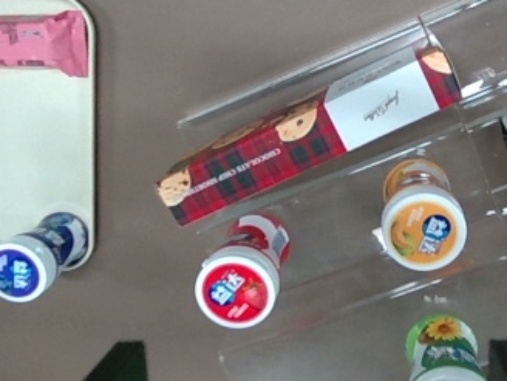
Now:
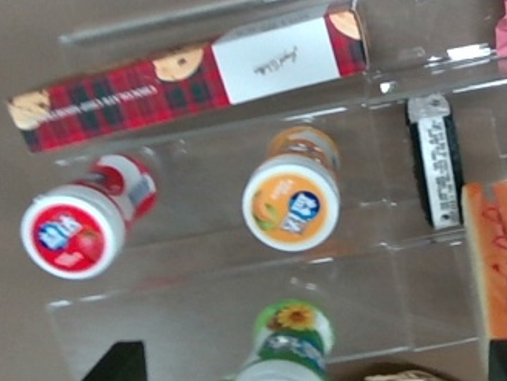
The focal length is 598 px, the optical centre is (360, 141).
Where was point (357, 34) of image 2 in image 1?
[449, 69]
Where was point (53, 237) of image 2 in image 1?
[223, 294]
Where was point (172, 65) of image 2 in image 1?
[292, 127]
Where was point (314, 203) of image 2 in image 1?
[445, 224]
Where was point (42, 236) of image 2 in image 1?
[213, 295]
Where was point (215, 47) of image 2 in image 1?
[327, 104]
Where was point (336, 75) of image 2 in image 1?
[436, 108]
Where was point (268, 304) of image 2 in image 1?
[412, 323]
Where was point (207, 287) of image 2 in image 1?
[357, 316]
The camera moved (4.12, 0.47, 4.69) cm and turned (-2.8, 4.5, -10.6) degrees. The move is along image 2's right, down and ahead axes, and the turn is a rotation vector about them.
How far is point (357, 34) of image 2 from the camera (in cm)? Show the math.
In image 1: (449, 69)
Lens distortion: small
Without the rotation = (449, 69) rotated by (2.8, -4.5, 10.6) degrees = (416, 53)
Disparity in x = 416 - 357 = 59 px
Pixels from centre = 416 - 360 = 56 px
Depth = (focal length * move right - pixels from centre * move ahead) / disparity = (598 * 4.12 - 56 * 4.69) / 59 = (2463.76 - 262.64) / 59 = 2201.12 / 59 = 37.3 cm
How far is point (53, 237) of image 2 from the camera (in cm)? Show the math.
In image 1: (223, 294)
Lens distortion: small
Without the rotation = (223, 294) rotated by (2.8, -4.5, 10.6) degrees = (151, 234)
Disparity in x = 151 - 53 = 98 px
Pixels from centre = 151 - 360 = -209 px
Depth = (focal length * move right - pixels from centre * move ahead) / disparity = (598 * 4.12 - (-209) * 4.69) / 98 = (2463.76 - (-980.21)) / 98 = 3443.97 / 98 = 35.1 cm
